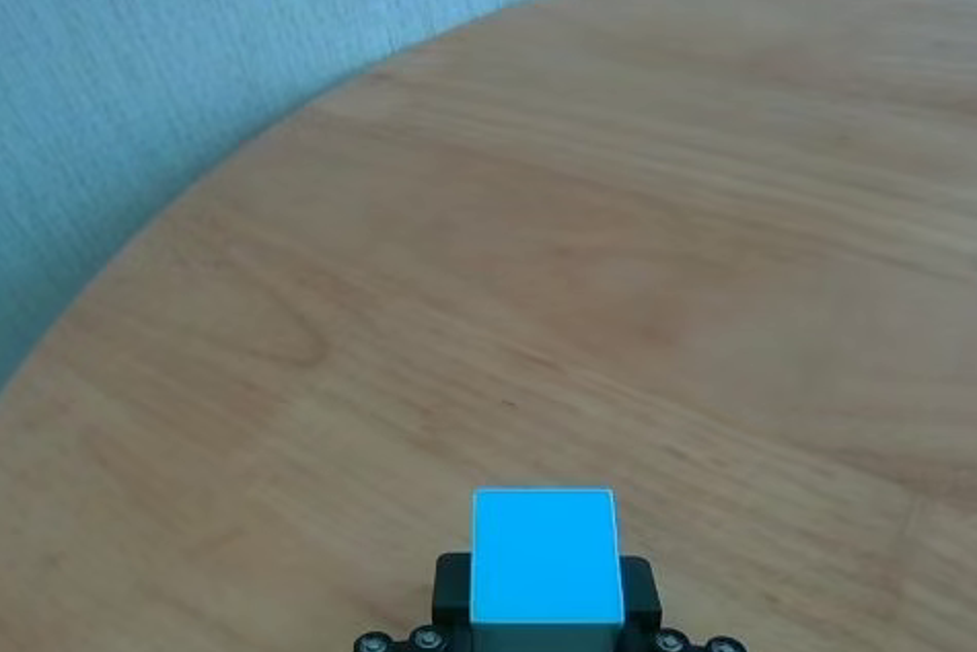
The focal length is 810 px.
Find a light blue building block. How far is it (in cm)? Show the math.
Location: (546, 566)
Endpoints: (472, 581), (620, 581)
Size in pixels = 620 − 472 = 148 px
Physical size ≈ 3.0 cm
Distance from the camera = focal length × physical size ÷ size in pixels = 810 × 3.0 ÷ 148 = 16.4 cm
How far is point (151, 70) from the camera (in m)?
0.32
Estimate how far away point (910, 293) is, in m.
0.23
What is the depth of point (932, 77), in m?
0.30
